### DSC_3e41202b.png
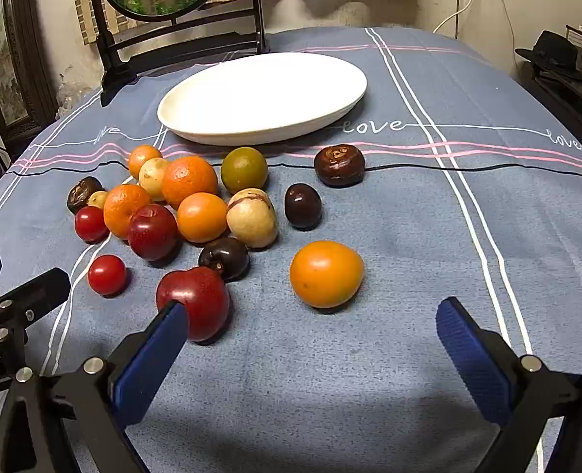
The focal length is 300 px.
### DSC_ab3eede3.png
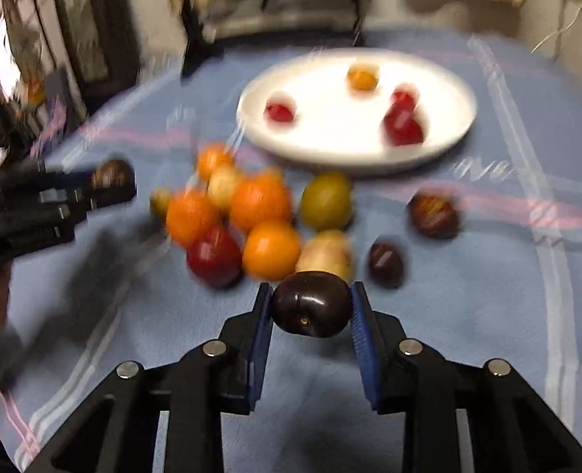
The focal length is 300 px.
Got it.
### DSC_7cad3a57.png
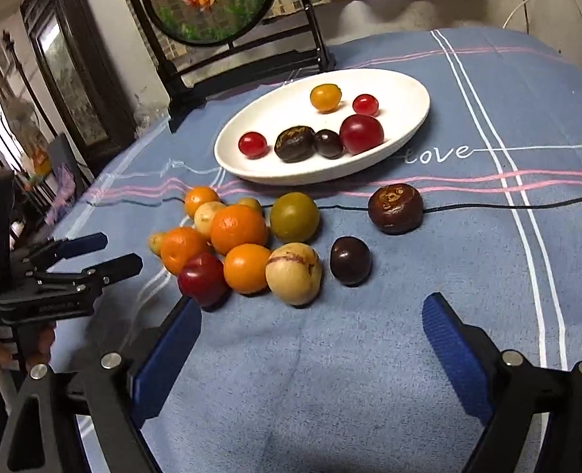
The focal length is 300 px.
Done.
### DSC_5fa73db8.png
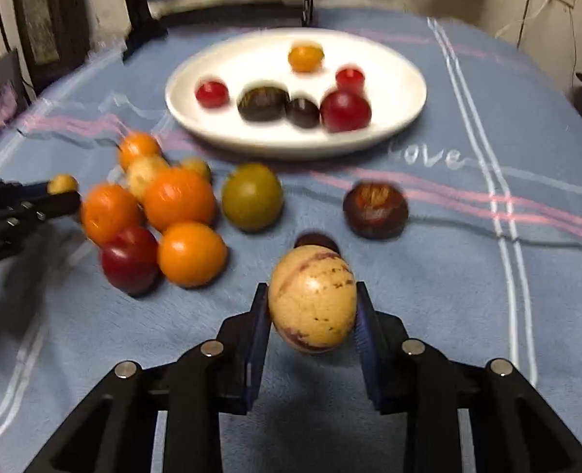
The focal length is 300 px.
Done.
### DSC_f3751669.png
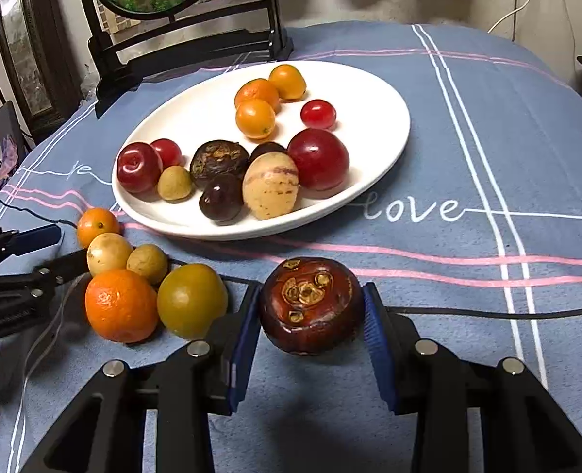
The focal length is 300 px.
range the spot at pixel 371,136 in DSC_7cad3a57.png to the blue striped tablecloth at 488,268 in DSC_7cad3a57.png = 6.0 in
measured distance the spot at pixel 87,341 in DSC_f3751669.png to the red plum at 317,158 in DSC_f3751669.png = 7.7 in
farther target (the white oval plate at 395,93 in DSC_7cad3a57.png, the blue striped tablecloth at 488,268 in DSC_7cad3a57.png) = the white oval plate
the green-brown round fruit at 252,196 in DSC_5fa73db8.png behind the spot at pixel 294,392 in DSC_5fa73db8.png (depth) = 1.5 in
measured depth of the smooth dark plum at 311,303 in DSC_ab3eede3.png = 4.3 in
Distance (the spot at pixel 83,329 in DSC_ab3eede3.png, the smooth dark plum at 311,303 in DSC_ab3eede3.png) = 7.9 in
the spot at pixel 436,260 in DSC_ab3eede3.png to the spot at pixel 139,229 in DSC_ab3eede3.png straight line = 9.6 in
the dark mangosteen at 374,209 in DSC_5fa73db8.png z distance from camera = 6.7 in
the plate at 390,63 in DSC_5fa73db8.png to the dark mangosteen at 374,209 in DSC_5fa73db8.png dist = 8.5 in
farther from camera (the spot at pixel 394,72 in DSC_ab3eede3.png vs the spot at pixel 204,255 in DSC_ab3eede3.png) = the spot at pixel 394,72 in DSC_ab3eede3.png
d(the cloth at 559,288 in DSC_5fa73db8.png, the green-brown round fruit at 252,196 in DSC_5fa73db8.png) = 8.3 in
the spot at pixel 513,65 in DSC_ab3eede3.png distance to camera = 12.8 in
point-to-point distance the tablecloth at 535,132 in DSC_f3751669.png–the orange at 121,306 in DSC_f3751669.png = 13.3 in
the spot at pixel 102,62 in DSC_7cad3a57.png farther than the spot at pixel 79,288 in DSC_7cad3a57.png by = 39.8 in
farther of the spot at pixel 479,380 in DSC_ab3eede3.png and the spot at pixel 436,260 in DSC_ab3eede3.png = the spot at pixel 436,260 in DSC_ab3eede3.png
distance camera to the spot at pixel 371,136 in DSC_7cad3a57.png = 9.7 in
